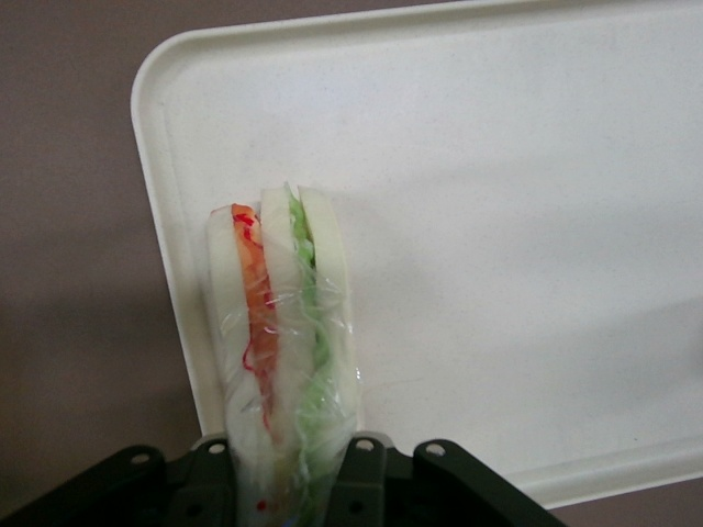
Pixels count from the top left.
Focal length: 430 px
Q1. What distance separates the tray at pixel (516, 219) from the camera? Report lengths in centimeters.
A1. 21.9

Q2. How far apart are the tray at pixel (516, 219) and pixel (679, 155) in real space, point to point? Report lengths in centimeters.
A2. 9.3

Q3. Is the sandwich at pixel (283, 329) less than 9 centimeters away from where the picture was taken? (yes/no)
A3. no

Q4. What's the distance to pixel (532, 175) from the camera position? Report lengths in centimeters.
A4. 21.6

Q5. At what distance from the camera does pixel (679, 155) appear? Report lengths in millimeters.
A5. 222

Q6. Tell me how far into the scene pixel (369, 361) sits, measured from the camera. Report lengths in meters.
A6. 0.223

